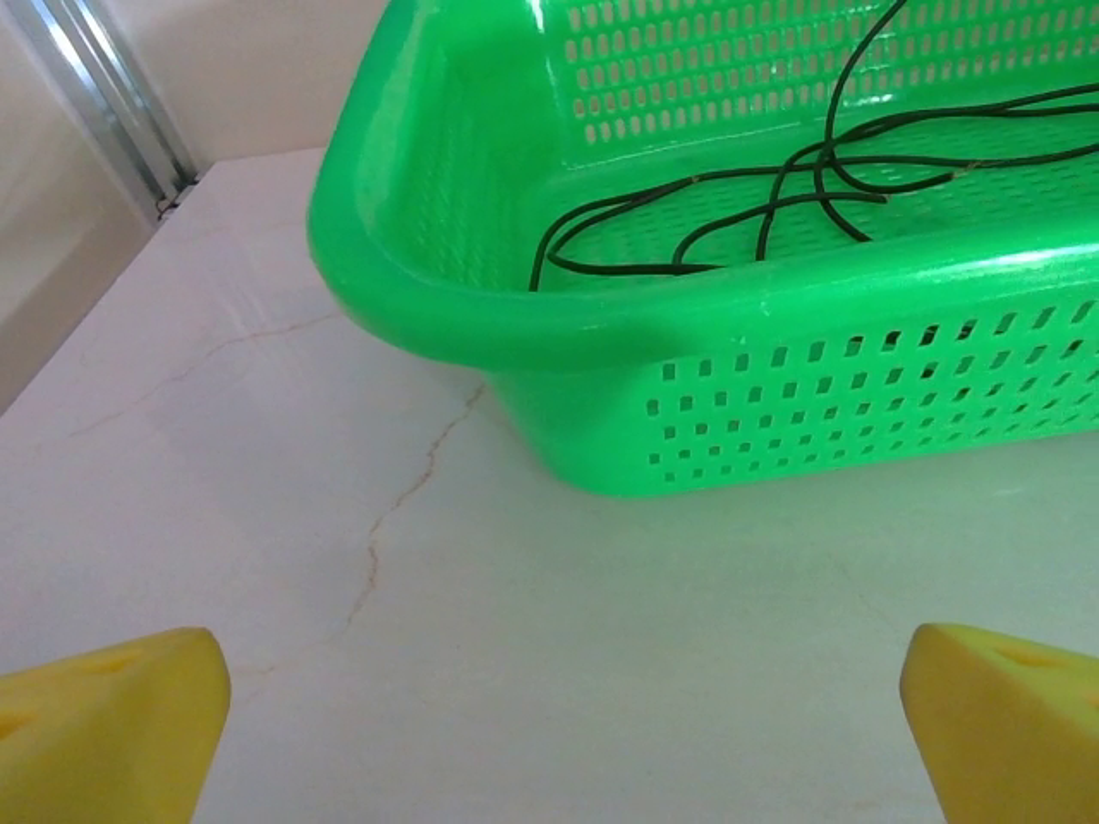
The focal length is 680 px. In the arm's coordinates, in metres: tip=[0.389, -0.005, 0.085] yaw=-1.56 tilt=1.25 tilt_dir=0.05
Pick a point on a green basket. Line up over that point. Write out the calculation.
Green basket: at (945, 335)
Going straight down, the gripper lands at: (606, 813)
Gap right in the picture ~ 0.077 m
Gap up in the picture ~ 0.061 m
Picture right, in the arm's axes = (cos(yaw), sin(yaw)) = (cos(-1.56), sin(-1.56)) = (0.011, -1.000)
Picture up, in the arm's axes = (-sin(yaw), cos(yaw)) = (1.000, 0.011)
Move = gap right * picture right + gap up * picture up = 0.077 * (0.011, -1.000) + 0.061 * (1.000, 0.011) = (0.062, -0.076) m
New position = tip + move = (0.389, -0.005) + (0.062, -0.076) = (0.451, -0.081) m
Distance to move = sqrt(0.062**2 + (-0.076)**2) = 0.098 m
Already lined up (within 0.02 m)? 0.098 >= 0.02, so no
